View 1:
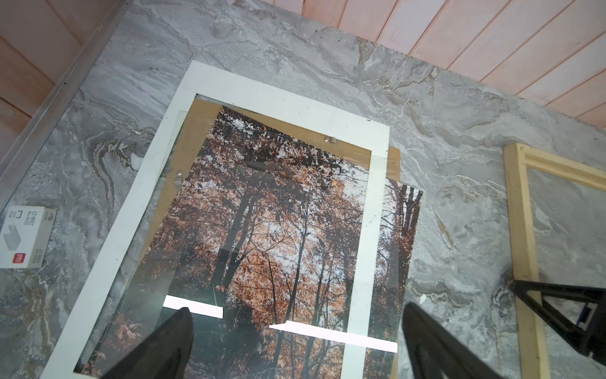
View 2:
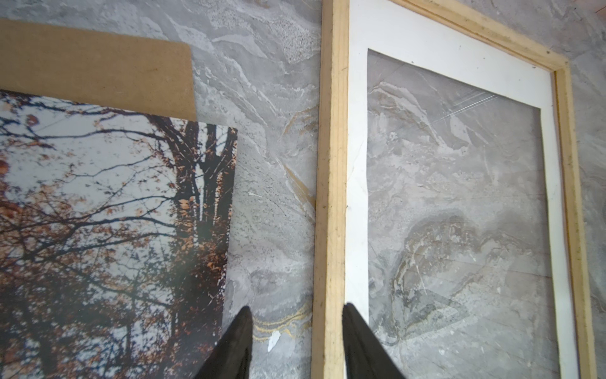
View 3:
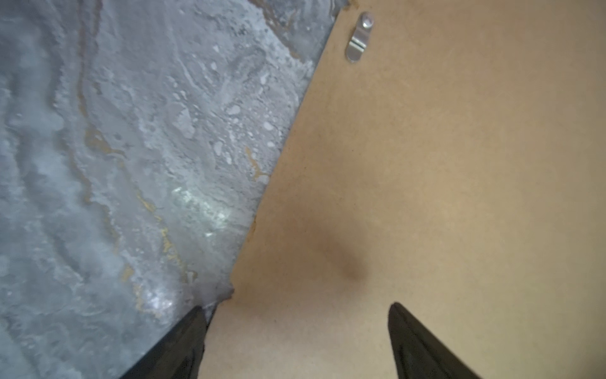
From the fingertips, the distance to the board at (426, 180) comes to 3.6 in.
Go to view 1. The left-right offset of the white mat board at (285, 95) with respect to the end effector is 0.6 in left.
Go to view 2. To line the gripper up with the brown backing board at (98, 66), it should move 4.4 in left and 3.7 in up.
